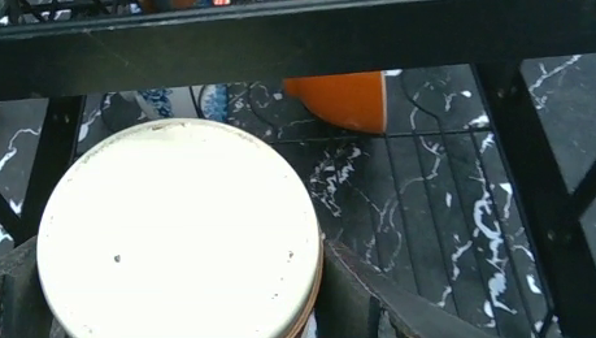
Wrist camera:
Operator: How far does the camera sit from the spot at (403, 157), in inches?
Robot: 15.6 inches
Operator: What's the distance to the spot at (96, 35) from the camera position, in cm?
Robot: 10.7 centimetres
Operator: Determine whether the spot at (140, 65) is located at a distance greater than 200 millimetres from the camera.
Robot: no
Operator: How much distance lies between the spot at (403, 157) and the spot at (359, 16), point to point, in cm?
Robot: 29.3 centimetres
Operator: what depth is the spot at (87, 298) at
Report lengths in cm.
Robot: 11.2 centimetres
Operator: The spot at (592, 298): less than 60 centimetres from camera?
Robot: yes
